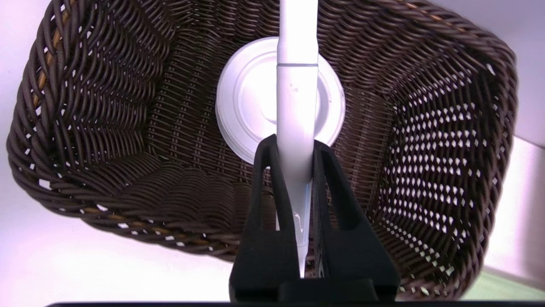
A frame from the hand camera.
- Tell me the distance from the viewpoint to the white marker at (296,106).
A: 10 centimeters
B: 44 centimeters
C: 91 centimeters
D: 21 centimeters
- A
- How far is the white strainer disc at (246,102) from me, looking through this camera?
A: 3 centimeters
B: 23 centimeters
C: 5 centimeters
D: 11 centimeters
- B
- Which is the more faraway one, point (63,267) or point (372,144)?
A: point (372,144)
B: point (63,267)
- A
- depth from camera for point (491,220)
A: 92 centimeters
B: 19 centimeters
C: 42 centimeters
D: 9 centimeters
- B
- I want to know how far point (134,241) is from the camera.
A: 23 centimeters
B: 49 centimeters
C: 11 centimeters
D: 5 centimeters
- A
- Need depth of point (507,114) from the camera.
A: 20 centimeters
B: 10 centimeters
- A
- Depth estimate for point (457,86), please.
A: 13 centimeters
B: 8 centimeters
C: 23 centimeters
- C
